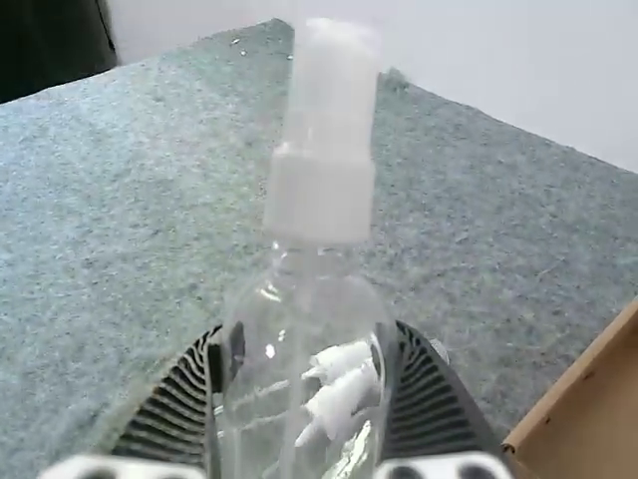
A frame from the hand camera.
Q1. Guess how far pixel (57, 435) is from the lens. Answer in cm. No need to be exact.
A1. 23

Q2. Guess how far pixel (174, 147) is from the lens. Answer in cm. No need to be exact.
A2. 38

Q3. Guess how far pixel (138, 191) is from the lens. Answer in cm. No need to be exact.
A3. 35

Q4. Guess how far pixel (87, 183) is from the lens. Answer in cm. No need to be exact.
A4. 35

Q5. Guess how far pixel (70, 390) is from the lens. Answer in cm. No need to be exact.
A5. 24

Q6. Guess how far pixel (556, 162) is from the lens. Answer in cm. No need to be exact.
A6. 37

